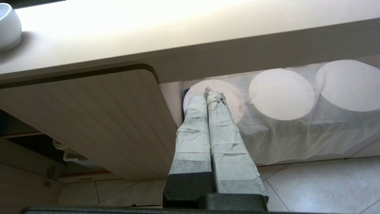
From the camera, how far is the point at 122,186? It's about 114.2 cm away.
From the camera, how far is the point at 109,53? It's about 36.6 cm away.
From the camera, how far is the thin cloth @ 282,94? It's about 75.8 cm away.
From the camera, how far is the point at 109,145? It's about 69.9 cm away.
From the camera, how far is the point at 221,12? It's about 39.1 cm away.
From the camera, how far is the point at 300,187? It's about 100.4 cm away.
